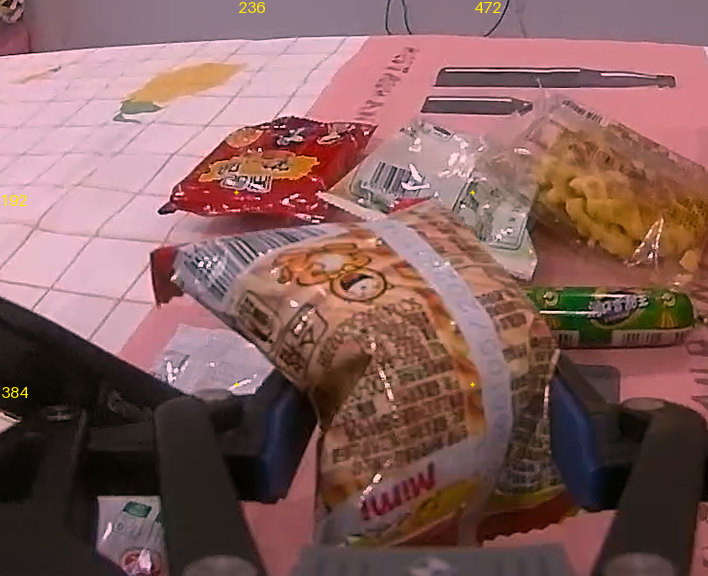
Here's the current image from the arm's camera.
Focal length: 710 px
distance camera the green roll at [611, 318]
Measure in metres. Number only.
0.251
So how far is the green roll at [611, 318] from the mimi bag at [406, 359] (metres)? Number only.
0.161
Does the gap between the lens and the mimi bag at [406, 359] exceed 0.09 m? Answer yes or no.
Yes
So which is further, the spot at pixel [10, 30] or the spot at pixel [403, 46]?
spot at pixel [10, 30]
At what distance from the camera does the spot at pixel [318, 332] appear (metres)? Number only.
0.115
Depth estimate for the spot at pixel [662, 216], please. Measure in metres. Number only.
0.276
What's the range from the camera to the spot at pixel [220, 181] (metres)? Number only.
0.354
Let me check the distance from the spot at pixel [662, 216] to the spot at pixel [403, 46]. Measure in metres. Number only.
0.344
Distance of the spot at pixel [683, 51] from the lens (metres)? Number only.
0.488
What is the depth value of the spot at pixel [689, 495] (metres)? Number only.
0.070
